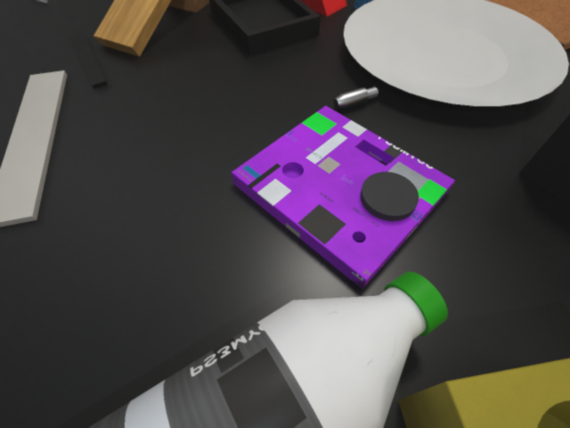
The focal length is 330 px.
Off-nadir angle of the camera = 35 degrees
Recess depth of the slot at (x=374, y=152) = 10 millimeters
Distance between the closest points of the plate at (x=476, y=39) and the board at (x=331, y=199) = 60 millimeters
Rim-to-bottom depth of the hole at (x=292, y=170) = 8 millimeters
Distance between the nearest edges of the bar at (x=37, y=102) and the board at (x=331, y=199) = 147 millimeters
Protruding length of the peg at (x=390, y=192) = 7 millimeters
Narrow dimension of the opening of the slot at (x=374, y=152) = 12 millimeters
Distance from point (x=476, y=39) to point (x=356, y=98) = 195 millimeters
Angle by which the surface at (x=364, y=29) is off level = 17 degrees
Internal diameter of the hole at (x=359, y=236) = 9 millimeters
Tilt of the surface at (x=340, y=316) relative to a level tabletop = 34 degrees
